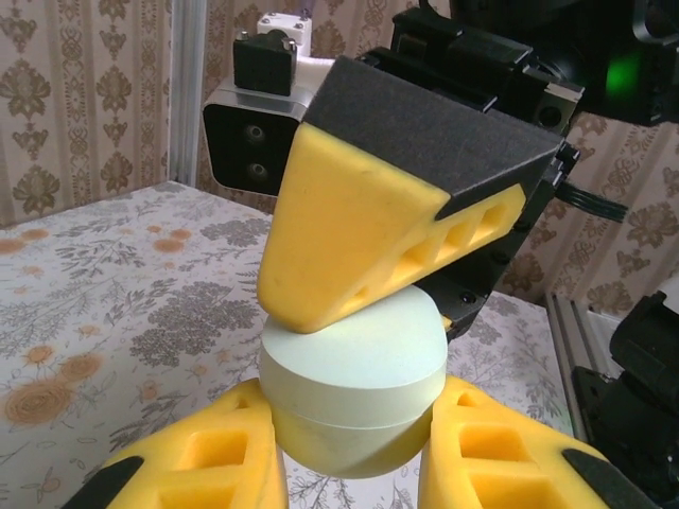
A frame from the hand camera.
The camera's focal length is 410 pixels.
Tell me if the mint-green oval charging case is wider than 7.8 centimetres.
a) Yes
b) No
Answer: b) No
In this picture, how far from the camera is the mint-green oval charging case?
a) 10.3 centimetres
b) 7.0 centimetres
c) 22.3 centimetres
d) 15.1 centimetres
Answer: b) 7.0 centimetres
